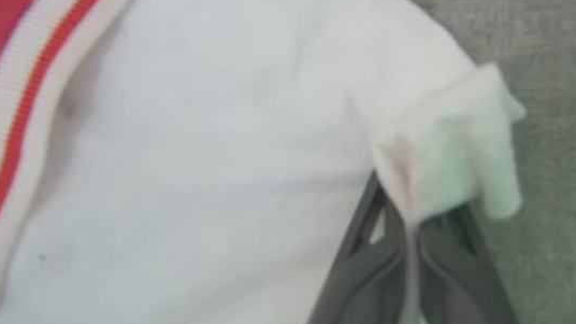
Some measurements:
[request] Can you tell how far the point at 30,281 is from the camera? Answer in a sentence.
[reply] The camera is separated from the point at 30,281 by 0.114 m.
[request] How far is the point at 254,92 from me, looking through this camera? Answer in a sentence.
[reply] The camera sees the point at 254,92 at a depth of 0.097 m.
[request] how far the point at 210,139 from the point at 565,306
Answer in a sentence.
[reply] The vector from the point at 210,139 to the point at 565,306 has a length of 0.071 m.
[request] Along the viewing direction, how far away is the point at 565,306? Answer in a sentence.
[reply] Measured from the camera, the point at 565,306 is 0.086 m away.
[request] Distance of the point at 566,244 from the lens? Answer in a sentence.
[reply] From where the picture was taken, the point at 566,244 is about 0.084 m away.
[request] depth from camera for the point at 142,135
Answer in a sentence.
[reply] The distance from the camera to the point at 142,135 is 0.105 m.
[request] Judging from the image, how far is the point at 142,43 from the point at 30,281? Answer in a sentence.
[reply] The direct distance between the point at 142,43 and the point at 30,281 works out to 0.052 m.
